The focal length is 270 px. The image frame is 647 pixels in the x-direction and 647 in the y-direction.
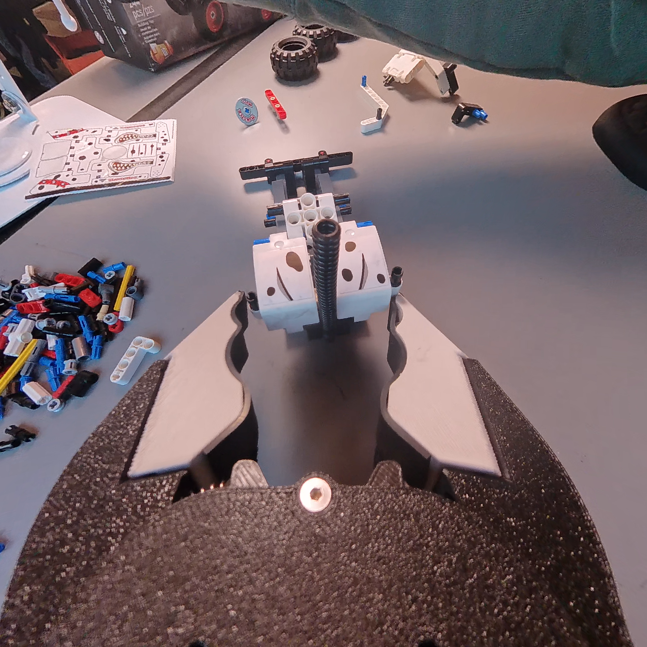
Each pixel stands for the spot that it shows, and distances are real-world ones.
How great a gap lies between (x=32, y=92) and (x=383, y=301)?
2.534m

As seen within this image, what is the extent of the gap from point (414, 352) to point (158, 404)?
0.081 meters

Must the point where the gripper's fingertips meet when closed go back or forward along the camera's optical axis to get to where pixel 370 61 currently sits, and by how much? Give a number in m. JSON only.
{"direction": "forward", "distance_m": 0.186}

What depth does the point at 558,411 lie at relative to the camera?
0.154 metres

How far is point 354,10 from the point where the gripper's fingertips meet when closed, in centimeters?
19.8

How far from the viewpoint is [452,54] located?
0.200m

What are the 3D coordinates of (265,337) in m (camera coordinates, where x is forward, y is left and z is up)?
(0.183, 0.039, -0.009)

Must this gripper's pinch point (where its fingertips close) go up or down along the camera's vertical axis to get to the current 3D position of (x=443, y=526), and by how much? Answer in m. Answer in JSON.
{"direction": "down", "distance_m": 0.050}

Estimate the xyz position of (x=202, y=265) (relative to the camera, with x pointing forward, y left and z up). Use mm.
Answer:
(213, 95, 46)

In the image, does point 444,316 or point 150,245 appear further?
point 150,245

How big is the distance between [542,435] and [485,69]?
26.7 cm

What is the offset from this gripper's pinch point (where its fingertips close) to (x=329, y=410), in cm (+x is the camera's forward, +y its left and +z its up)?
(0.8, -0.4, -6.6)

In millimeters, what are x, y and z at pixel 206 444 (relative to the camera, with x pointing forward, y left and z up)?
(64, 28, -29)

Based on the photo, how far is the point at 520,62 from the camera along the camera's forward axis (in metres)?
0.199

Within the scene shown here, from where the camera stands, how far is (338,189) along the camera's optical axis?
0.243 meters

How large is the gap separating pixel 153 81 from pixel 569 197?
18.91 inches

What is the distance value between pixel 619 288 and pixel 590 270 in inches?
0.78

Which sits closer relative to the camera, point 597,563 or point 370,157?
point 597,563

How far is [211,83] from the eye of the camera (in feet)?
1.099

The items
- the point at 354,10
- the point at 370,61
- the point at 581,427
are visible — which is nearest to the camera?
the point at 581,427

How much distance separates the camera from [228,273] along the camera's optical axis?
0.208 m

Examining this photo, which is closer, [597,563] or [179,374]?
[597,563]

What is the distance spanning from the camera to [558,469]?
0.198ft

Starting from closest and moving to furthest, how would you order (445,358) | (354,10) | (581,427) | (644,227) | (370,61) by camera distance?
1. (445,358)
2. (581,427)
3. (354,10)
4. (644,227)
5. (370,61)

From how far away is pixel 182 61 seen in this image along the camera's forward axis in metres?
0.362

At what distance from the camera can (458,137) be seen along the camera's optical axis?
26.7 cm

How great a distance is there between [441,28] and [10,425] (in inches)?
14.67
